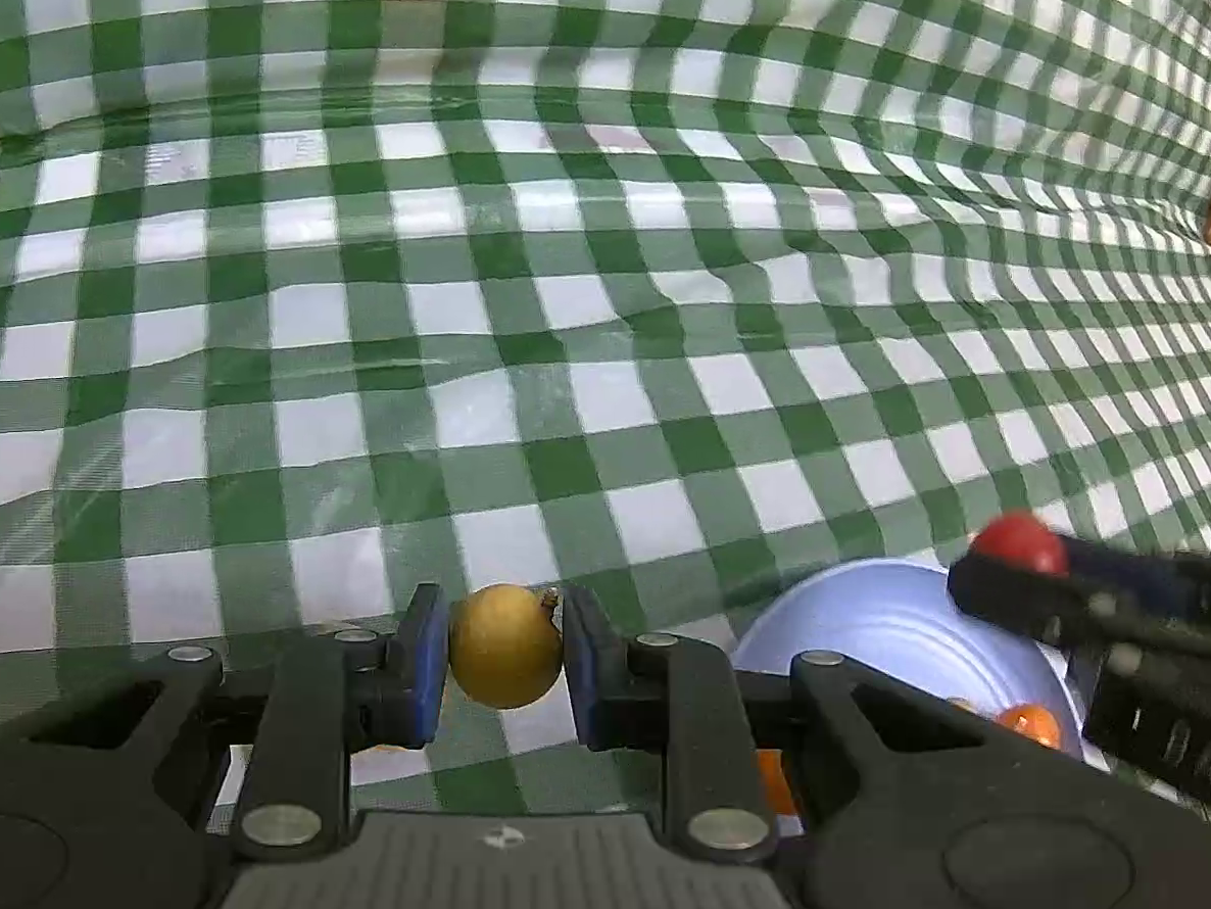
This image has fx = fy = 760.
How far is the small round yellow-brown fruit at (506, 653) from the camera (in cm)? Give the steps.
Actual size ≈ 2.3 cm
Edges: (506, 584), (506, 709)
Size in pixels = 709 − 584 = 125 px
Distance from the camera = focal length × actual size / size in pixels = 760 × 2.3 / 125 = 14.0 cm
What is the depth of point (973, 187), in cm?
49.7
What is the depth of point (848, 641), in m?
0.271
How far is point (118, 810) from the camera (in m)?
0.056
